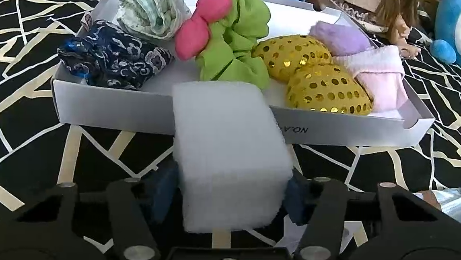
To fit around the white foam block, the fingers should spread 47 mm.
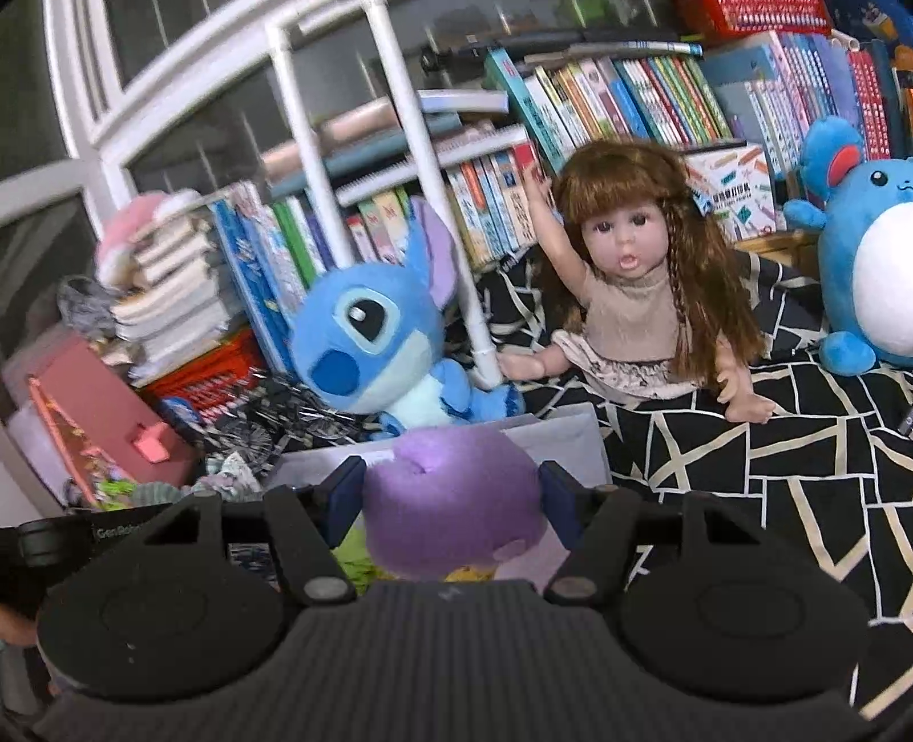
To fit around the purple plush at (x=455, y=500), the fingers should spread 60 mm.
